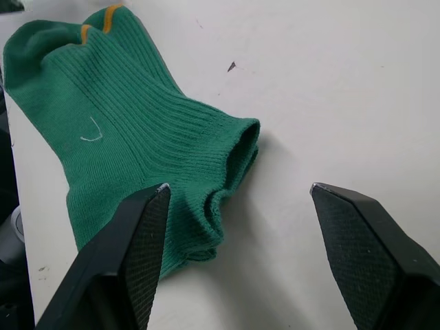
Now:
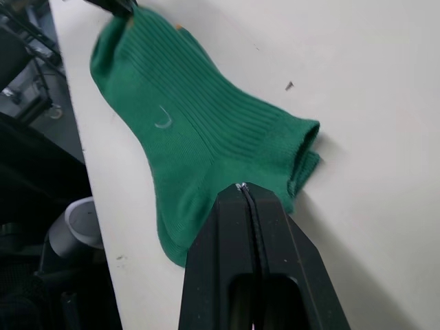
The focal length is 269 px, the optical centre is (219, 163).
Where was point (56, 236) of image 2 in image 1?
[3, 242]
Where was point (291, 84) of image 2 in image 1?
[233, 65]
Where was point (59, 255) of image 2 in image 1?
[4, 261]
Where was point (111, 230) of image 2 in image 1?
[34, 239]
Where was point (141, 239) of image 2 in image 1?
[66, 249]
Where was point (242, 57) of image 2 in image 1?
[183, 36]
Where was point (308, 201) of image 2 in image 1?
[244, 202]
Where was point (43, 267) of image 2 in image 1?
out of view
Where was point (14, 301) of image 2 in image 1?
out of view
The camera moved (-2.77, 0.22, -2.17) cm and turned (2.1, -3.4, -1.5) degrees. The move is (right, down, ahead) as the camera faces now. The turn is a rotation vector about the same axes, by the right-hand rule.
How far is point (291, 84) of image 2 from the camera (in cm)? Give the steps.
In image 1: (233, 65)
Lens distortion: small
Without the rotation = (233, 65) rotated by (-2.1, 3.4, 1.5) degrees = (251, 76)
Disparity in x = 251 - 291 = -40 px
Pixels from centre = 251 - 219 = 32 px
Depth = (focal length · move right - pixels from centre · move ahead) / disparity = (269 · (-2.77) - 32 · (-2.17)) / (-40) = (-745.13 - (-69.44)) / (-40) = -675.69 / (-40) = 16.9 cm
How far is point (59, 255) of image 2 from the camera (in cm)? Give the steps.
In image 1: (4, 261)
Lens distortion: small
Without the rotation = (4, 261) rotated by (-2.1, 3.4, 1.5) degrees = (24, 262)
Disparity in x = 24 - 59 = -35 px
Pixels from centre = 24 - 219 = -195 px
Depth = (focal length · move right - pixels from centre · move ahead) / disparity = (269 · (-2.77) - (-195) · (-2.17)) / (-35) = (-745.13 - 423.15) / (-35) = -1168.28 / (-35) = 33.4 cm
